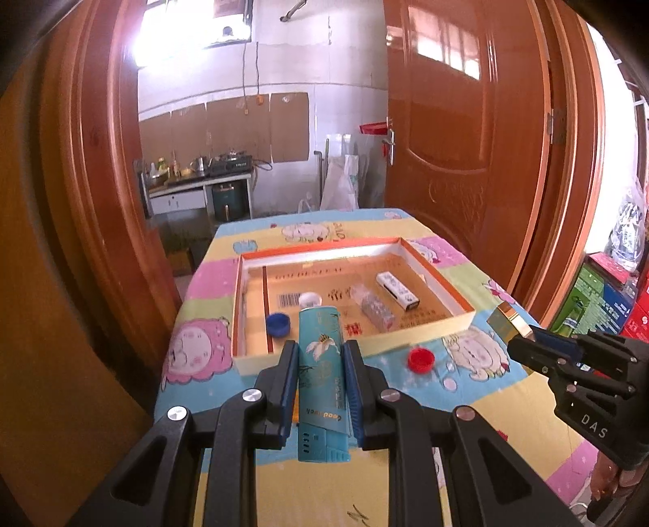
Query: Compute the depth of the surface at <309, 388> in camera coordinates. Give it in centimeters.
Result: 10.3 cm
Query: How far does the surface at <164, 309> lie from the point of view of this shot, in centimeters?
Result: 30.1 cm
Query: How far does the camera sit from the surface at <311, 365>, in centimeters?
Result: 11.0 cm
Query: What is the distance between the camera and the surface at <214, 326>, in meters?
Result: 0.307 m
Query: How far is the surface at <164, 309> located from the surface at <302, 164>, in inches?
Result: 81.0 in
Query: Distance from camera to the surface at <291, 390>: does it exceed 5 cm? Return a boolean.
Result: true
